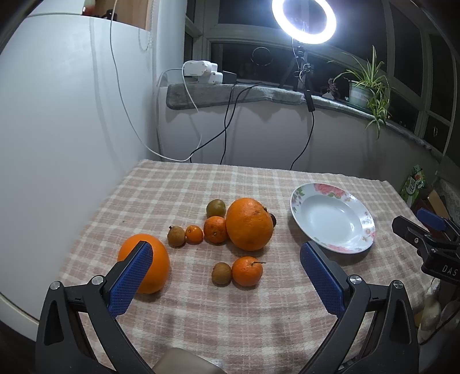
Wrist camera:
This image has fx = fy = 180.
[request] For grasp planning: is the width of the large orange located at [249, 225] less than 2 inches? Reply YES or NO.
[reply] NO.
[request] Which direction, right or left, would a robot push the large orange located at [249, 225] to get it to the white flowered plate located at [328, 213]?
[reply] Right.
